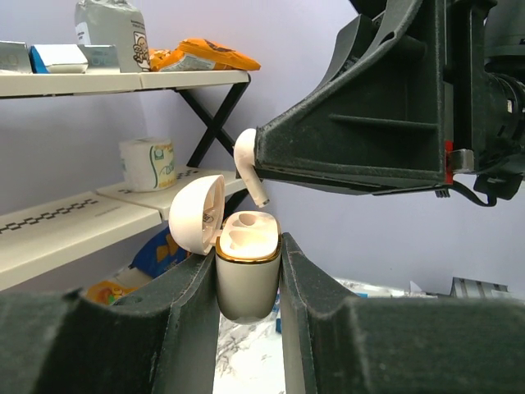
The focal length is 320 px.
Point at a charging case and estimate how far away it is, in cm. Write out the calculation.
Position in the image: (247, 244)
Endpoints: (193, 182), (273, 304)
Span in pixels = sqrt((273 - 193)^2 + (304 - 182)^2) = 146 px
True span: about 5.1 cm
Depth = focal length * true span / span in pixels = 320 * 5.1 / 146 = 11.2 cm
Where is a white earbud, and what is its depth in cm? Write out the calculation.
Position in the image: (244, 145)
Endpoints: (242, 132), (256, 204)
Span in pixels = sqrt((256 - 242)^2 + (204 - 132)^2) = 73 px
True span: about 2.9 cm
Depth = focal length * true span / span in pixels = 320 * 2.9 / 73 = 12.7 cm
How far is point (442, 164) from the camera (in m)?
0.13
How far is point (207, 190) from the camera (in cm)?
11.2
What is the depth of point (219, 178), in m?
0.13
